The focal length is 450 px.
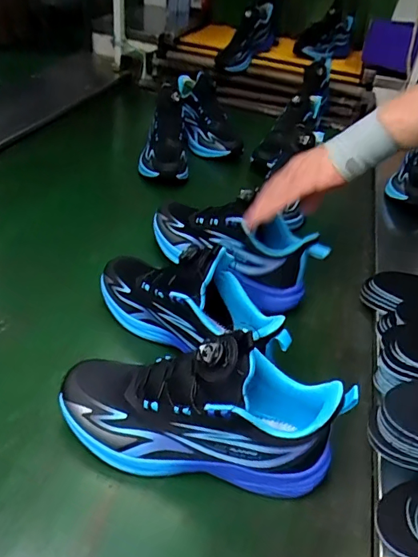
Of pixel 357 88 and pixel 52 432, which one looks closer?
pixel 52 432

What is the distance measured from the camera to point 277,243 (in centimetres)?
64.4

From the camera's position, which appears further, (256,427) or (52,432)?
(52,432)

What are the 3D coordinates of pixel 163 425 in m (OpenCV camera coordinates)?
(-0.043, 0.138, 0.424)

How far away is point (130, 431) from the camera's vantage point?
17.09 inches

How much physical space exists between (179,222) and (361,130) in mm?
297

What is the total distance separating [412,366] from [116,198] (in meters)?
0.69

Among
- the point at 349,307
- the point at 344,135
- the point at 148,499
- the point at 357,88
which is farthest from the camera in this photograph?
the point at 357,88

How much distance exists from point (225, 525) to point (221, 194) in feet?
2.11

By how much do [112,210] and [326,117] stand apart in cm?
76.1

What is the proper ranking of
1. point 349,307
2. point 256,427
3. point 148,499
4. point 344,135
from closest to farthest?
point 256,427 → point 148,499 → point 344,135 → point 349,307

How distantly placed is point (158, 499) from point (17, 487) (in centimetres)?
13.4

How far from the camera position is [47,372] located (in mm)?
535

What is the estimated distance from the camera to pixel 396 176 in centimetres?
92.5

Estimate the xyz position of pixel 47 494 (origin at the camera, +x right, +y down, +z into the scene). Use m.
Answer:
(-0.152, 0.204, 0.427)

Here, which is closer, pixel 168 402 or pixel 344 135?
pixel 168 402

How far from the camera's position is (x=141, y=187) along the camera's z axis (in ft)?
3.10

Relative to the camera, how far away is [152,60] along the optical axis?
141.0cm

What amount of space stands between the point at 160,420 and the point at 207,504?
10.1 centimetres

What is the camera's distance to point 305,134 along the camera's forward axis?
796mm

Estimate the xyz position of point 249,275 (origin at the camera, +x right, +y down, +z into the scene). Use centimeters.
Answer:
(5.7, -0.4, 63.2)

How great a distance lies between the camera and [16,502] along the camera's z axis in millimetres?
419

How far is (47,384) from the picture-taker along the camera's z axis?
1.705 feet
